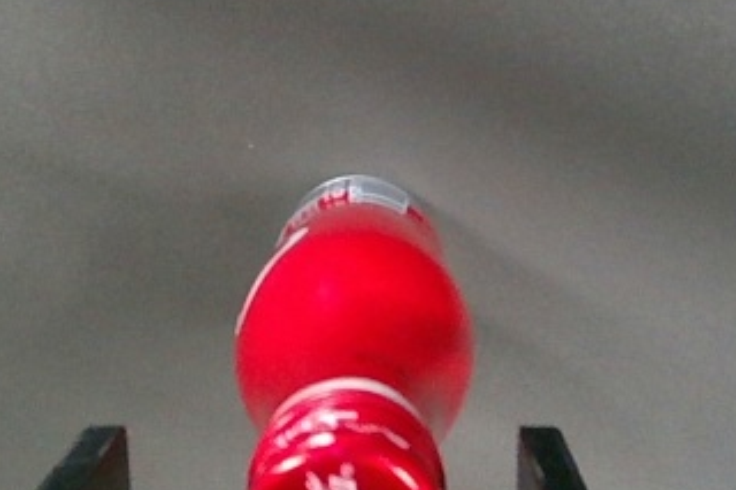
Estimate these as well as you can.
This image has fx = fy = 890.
| Gripper-view vertical move to the bottle at [353, 348] | up |
